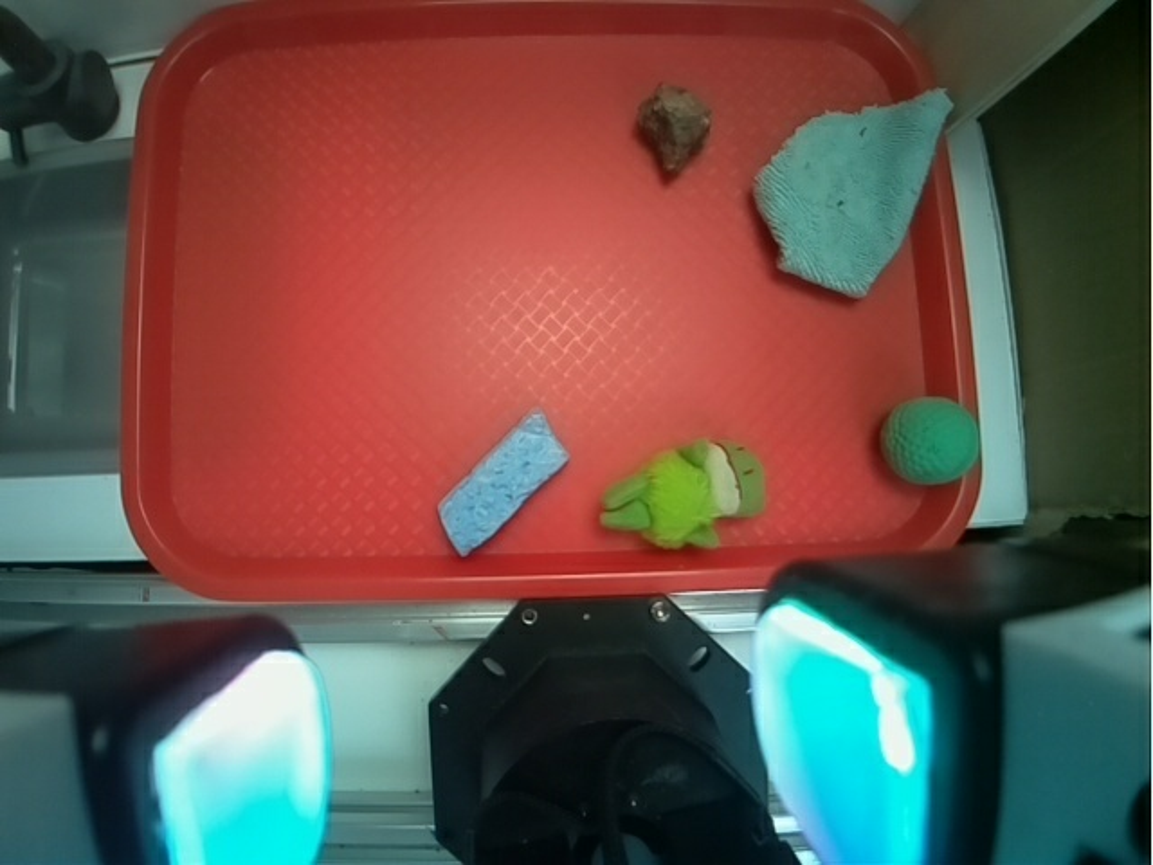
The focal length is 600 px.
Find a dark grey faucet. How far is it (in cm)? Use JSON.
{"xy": [54, 80], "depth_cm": 26.3}
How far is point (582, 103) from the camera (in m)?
0.297
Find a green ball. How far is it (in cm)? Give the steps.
Location: (932, 440)
Edges: (930, 397), (930, 485)
Size in pixels = 485 − 397 = 88 px
Actual size ≈ 3.9 cm
Depth = focal length × actual size / size in pixels = 600 × 3.9 / 88 = 26.6 cm
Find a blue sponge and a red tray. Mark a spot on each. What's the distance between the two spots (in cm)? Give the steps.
Blue sponge: at (503, 482), depth ≈ 26.8 cm
Red tray: at (363, 271), depth ≈ 29.0 cm
Difference in the image plane ≈ 12.4 cm
Depth difference = 29.0 − 26.8 = 2.2 cm
Straight-line distance = √(difference in the image plane² + depth difference²) = √(12.4² + 2.2²) = 12.6 cm
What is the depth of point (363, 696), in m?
0.282
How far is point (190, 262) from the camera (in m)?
0.289
